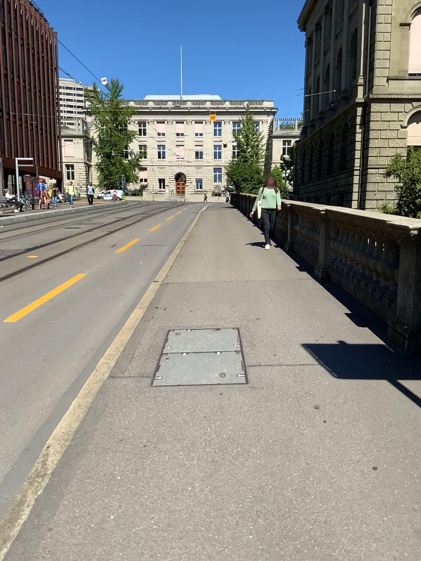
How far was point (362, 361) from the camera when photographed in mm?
3781

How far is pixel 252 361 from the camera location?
3.81 m

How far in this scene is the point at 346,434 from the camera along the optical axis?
8.70ft

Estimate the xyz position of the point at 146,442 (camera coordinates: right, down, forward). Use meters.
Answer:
(-0.36, 0.92, 2.63)

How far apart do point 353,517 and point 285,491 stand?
320 mm

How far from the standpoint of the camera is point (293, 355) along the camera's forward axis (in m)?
3.95

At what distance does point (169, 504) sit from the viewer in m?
2.11

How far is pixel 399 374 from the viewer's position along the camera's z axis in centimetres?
346

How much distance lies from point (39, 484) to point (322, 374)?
6.92 ft

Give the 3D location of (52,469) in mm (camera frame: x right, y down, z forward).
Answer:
(-826, 990, 2426)

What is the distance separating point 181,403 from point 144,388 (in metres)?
0.39

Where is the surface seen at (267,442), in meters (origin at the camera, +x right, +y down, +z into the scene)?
(0.31, 0.91, 2.59)

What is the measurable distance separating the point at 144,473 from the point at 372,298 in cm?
340

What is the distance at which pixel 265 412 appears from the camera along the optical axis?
2949 mm

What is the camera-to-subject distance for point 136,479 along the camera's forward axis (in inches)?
90.3

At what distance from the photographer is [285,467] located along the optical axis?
7.74ft
